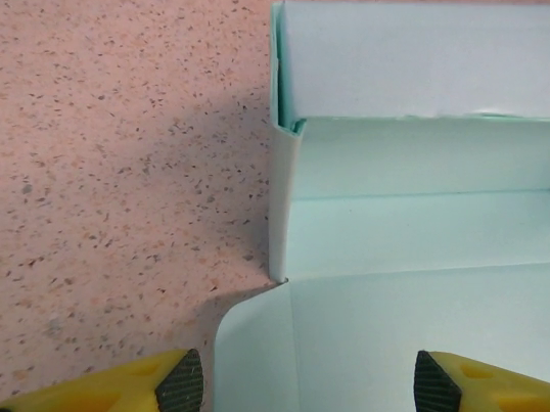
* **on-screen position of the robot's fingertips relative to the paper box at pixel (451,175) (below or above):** Below.
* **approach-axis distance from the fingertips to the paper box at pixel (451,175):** 0.102 meters.
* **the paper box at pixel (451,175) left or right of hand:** Right.
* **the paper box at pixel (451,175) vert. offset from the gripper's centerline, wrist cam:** Up by 0.012 meters.
